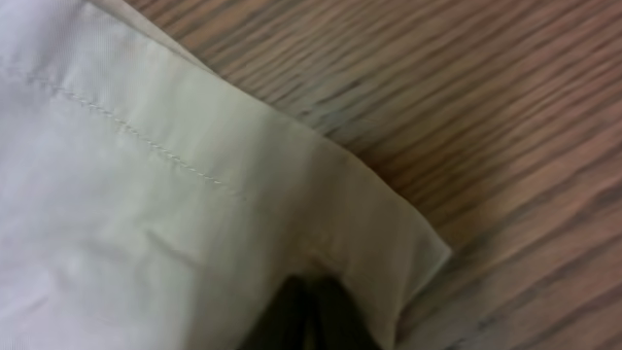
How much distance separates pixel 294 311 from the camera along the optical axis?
2.86 inches

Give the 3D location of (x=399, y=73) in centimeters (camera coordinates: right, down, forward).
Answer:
(2.4, -2.8, 9.2)

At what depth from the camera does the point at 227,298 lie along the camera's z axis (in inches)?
3.80

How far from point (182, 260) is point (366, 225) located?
5.4cm

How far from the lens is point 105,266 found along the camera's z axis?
0.099m

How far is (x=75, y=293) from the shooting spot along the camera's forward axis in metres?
0.100

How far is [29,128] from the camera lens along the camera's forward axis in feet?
0.328

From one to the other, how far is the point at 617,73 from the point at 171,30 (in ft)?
0.404

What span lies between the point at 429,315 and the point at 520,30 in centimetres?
8.2

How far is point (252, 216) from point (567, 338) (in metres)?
0.092

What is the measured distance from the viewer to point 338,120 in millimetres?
94

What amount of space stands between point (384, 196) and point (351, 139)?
0.060 ft

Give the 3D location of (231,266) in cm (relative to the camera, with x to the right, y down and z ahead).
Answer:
(-2.3, 2.6, 9.6)

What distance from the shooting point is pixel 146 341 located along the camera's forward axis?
0.098 m

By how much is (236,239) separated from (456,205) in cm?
6.2

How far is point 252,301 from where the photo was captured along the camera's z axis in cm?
9.6

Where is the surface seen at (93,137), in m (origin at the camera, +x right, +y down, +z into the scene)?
(-0.065, -0.011, 0.098)

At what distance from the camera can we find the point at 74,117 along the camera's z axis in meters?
0.099
